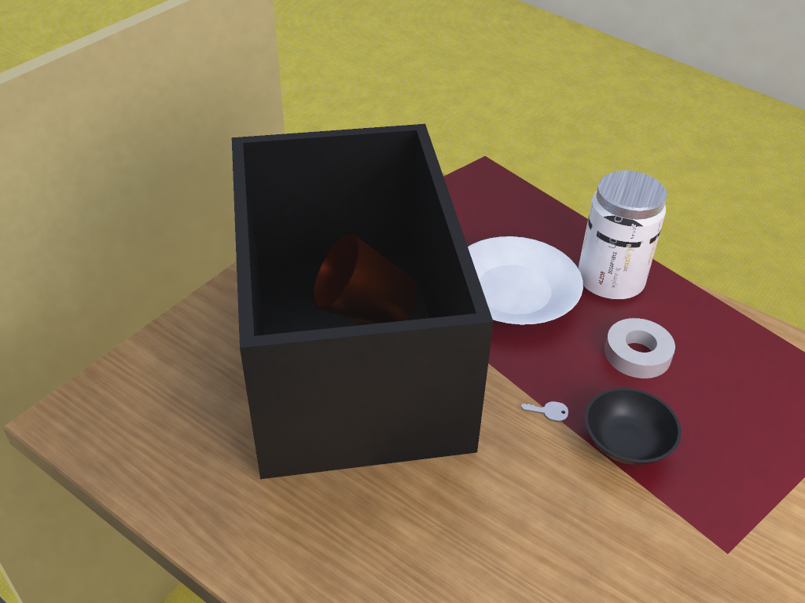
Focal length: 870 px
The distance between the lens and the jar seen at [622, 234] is 0.899 m.
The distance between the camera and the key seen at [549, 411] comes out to 0.844 m.
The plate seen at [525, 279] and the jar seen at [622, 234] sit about 0.130 m from each other.
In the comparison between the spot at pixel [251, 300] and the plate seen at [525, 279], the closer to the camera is the spot at pixel [251, 300].
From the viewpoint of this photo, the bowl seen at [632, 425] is 0.831 m away.
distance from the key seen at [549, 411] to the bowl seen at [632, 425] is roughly 0.079 m
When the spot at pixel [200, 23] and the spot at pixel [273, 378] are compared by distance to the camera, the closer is the spot at pixel [273, 378].
